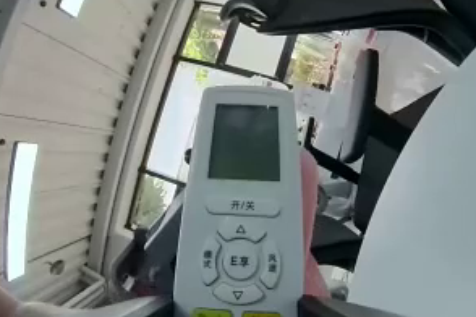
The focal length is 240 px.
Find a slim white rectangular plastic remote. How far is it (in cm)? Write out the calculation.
Pixel: (242, 238)
Edge pixels: (178, 244), (301, 258)
Size in pixels = √((301 - 178)² + (258 - 244)²) = 124 px
True size ≈ 4.9 cm
Distance = focal length · true size / size in pixels = 240 · 4.9 / 124 = 9.5 cm
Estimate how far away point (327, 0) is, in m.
0.572
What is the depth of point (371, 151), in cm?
87.0
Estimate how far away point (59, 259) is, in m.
2.599
